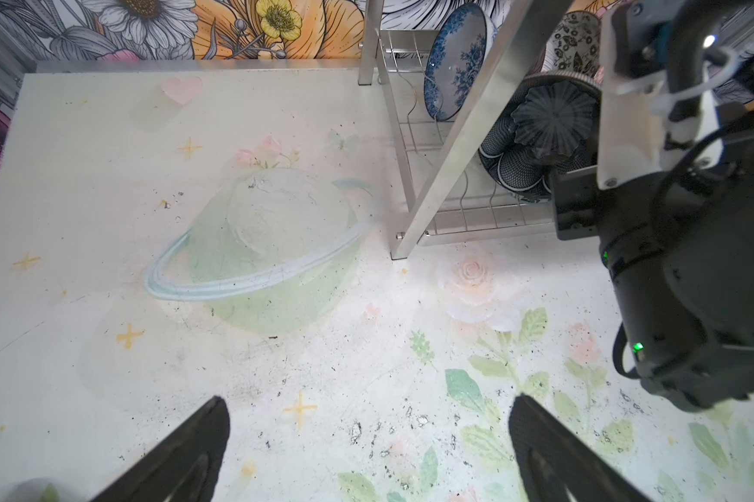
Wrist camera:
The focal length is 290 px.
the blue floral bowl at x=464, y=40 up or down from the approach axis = up
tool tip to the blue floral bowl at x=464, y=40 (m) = 0.426
